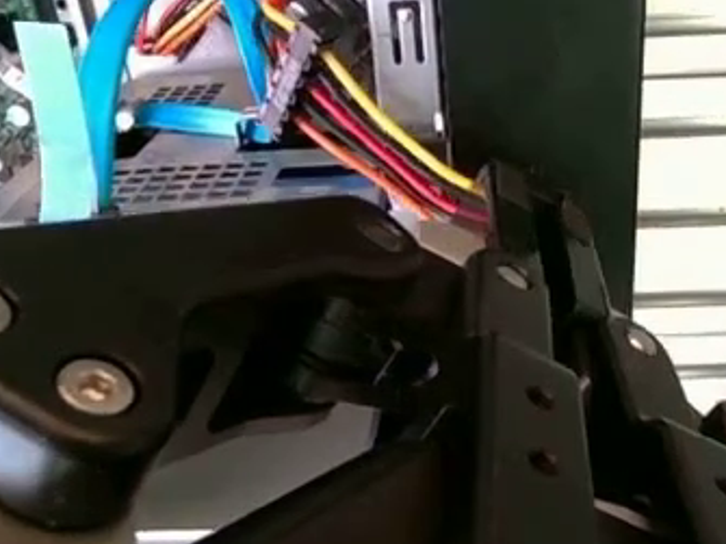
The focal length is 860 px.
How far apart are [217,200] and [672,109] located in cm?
19.4

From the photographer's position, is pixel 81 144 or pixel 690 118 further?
pixel 690 118

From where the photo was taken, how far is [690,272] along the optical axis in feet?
1.182

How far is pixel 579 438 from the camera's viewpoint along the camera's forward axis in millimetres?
90

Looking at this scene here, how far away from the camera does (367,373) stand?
0.115 meters

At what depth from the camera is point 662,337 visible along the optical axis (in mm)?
380

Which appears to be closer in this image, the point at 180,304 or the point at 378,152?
the point at 180,304

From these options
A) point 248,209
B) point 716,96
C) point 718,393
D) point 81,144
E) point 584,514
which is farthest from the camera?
point 718,393

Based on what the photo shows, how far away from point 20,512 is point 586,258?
9.7 cm

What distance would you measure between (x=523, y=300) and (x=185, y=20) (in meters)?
0.184

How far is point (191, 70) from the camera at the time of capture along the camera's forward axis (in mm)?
325

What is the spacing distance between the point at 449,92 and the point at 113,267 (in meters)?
0.086

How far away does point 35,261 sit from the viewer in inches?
3.34

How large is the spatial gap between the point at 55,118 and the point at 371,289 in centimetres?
5.8

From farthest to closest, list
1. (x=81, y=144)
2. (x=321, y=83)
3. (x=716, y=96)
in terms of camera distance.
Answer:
(x=716, y=96), (x=321, y=83), (x=81, y=144)

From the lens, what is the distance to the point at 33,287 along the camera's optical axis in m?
0.082

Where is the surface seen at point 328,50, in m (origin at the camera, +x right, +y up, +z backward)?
(-0.006, 0.041, -0.162)

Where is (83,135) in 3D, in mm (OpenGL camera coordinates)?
(-42, 21, -135)

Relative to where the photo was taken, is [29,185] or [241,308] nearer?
[241,308]

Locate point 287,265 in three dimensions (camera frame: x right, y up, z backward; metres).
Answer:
(-0.009, 0.001, -0.101)

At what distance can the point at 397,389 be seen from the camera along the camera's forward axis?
0.115 metres

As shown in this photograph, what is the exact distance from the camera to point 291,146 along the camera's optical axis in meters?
0.252
